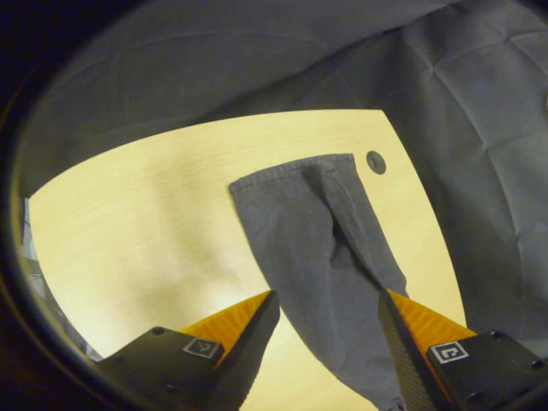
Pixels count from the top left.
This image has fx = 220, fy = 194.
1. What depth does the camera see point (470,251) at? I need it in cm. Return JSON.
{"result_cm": 45.6}
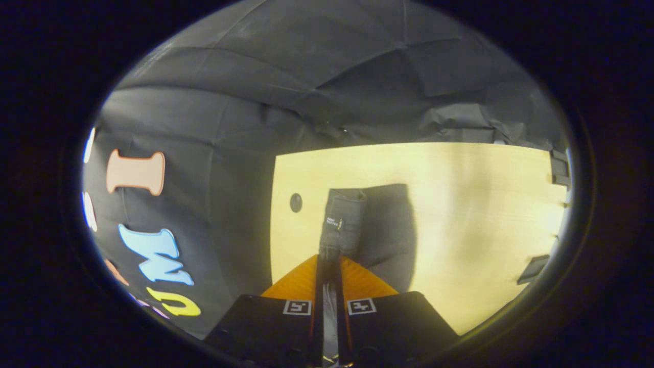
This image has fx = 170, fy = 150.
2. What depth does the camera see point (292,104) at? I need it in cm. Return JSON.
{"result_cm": 53.5}
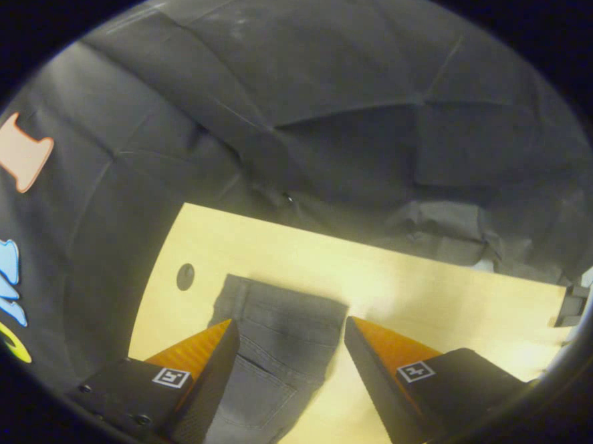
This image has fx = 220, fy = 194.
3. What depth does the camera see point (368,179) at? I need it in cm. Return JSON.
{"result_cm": 54.6}
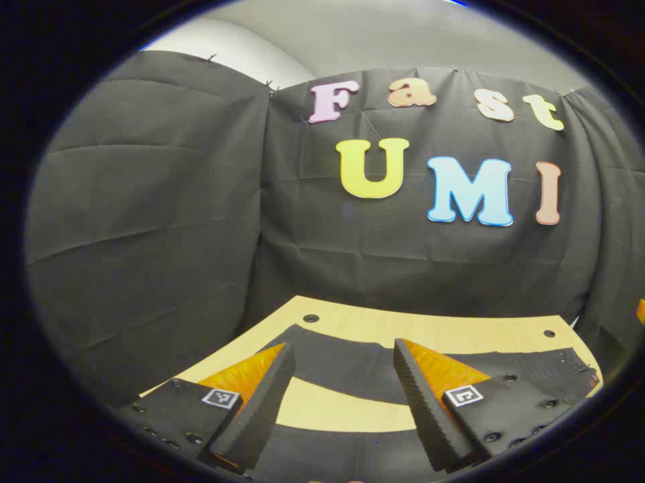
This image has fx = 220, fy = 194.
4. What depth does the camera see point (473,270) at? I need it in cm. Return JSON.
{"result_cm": 70.8}
